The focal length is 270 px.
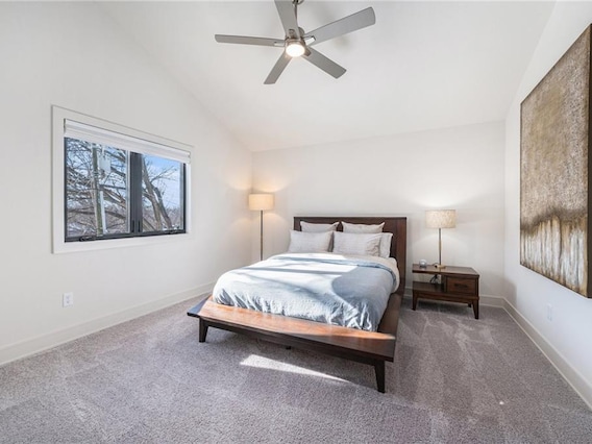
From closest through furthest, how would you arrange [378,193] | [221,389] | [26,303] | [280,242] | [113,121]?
1. [221,389]
2. [26,303]
3. [113,121]
4. [378,193]
5. [280,242]

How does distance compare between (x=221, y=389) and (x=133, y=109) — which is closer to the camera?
(x=221, y=389)

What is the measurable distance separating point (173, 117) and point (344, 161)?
2.50 meters

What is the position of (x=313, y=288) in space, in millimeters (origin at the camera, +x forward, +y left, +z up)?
(2143, -132, -524)

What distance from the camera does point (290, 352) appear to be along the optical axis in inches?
87.5

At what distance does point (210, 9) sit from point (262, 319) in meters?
2.88

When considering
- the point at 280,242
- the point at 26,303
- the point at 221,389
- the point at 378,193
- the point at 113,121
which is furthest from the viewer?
the point at 280,242

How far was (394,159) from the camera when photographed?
3949 mm

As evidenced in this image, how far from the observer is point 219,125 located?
4125 mm

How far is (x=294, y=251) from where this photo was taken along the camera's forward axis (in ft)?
12.6

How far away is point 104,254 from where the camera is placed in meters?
2.72

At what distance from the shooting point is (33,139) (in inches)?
86.1

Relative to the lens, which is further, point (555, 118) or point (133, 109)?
point (133, 109)

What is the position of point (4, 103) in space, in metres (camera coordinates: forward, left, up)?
(2.03, 2.23, 0.90)

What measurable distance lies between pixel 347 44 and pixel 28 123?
2.87 meters

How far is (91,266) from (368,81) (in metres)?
3.49

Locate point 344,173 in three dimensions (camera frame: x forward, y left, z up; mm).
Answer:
(4272, -755, 761)

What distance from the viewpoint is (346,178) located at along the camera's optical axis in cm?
426

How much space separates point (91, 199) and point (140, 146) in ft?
2.53

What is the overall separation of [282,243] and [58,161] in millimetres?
3190

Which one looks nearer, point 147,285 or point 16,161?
point 16,161

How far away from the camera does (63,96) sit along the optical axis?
7.74 ft

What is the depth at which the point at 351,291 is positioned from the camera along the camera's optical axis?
204 centimetres
